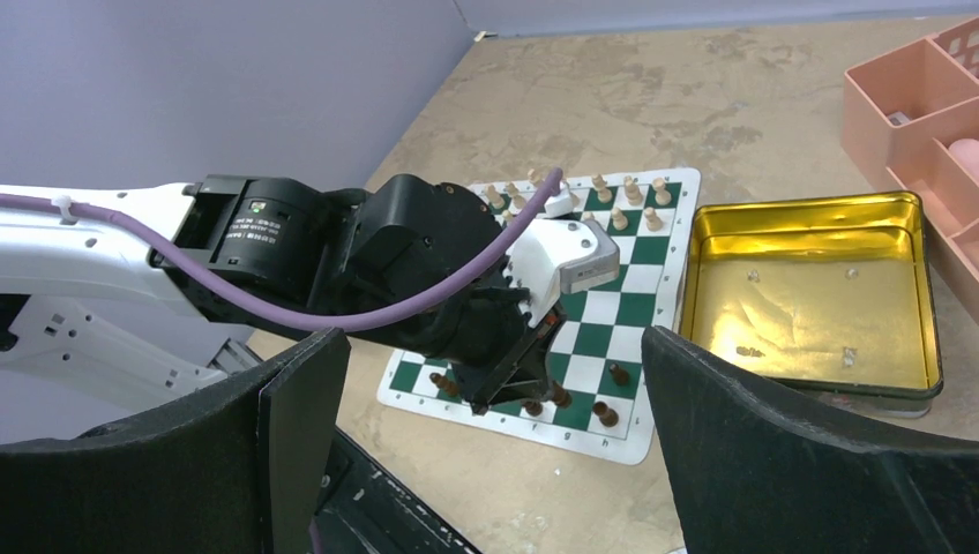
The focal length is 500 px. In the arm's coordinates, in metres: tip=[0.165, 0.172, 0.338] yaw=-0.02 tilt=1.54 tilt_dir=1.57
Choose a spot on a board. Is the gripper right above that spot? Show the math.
Board: pixel (613, 311)
Where the gripper would land: (697, 530)
Error right in the image ≈ -0.036 m
Error up in the image ≈ 0.211 m
Image right, in the arm's axes = (cos(yaw), sin(yaw)) = (cos(-0.02), sin(-0.02)) = (1.000, -0.020)
Image up, in the arm's axes = (-sin(yaw), cos(yaw)) = (0.020, 1.000)
Move = error right · image right + error up · image up = -0.036 · (1.000, -0.020) + 0.211 · (0.020, 1.000) = (-0.032, 0.212) m
Goal = tip + move = (0.165, 0.172) + (-0.032, 0.212) = (0.133, 0.384) m
Length of the move = √((-0.032)² + 0.212²) = 0.214 m
Lined up (within 0.02 m)? 0.214 ≥ 0.02, so no
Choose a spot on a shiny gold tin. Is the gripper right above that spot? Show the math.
Shiny gold tin: pixel (811, 308)
Where the gripper would land: (697, 530)
Error right in the image ≈ 0.133 m
Error up in the image ≈ 0.162 m
Image right, in the arm's axes = (cos(yaw), sin(yaw)) = (cos(-0.02), sin(-0.02)) = (1.000, -0.020)
Image up, in the arm's axes = (-sin(yaw), cos(yaw)) = (0.020, 1.000)
Move = error right · image right + error up · image up = 0.133 · (1.000, -0.020) + 0.162 · (0.020, 1.000) = (0.136, 0.159) m
Goal = tip + move = (0.165, 0.172) + (0.136, 0.159) = (0.301, 0.331) m
Length of the move = √(0.136² + 0.159²) = 0.209 m
Lined up (within 0.02 m)? 0.209 ≥ 0.02, so no
